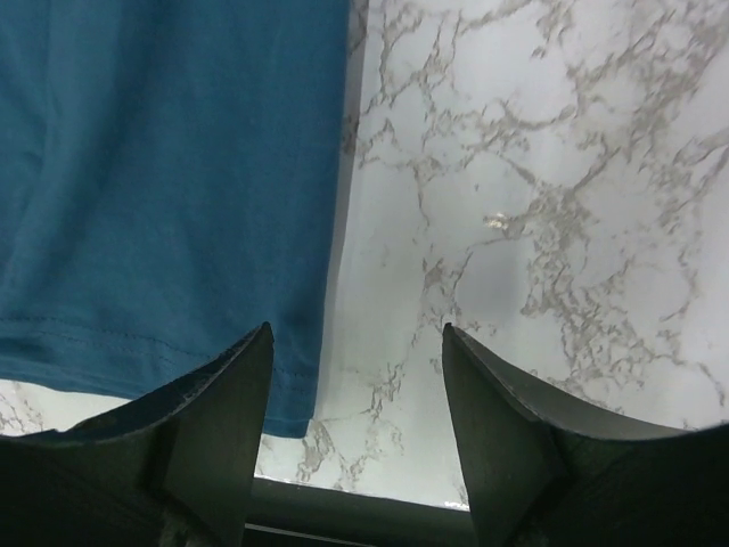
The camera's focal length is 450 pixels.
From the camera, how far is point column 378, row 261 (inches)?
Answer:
In this image, the depth of point column 378, row 261 is roughly 6.3 in.
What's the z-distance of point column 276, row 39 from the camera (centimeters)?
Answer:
Point column 276, row 39 sits 14.6 cm from the camera.
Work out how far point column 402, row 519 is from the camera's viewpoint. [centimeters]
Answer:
In camera coordinates, point column 402, row 519 has a depth of 17.7 cm.
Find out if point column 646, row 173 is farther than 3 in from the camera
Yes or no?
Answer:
yes
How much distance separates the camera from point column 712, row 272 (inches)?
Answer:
In this image, the depth of point column 712, row 272 is roughly 5.7 in.
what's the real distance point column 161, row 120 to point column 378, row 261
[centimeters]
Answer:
A straight line from point column 161, row 120 to point column 378, row 261 would be 9.1 cm long.
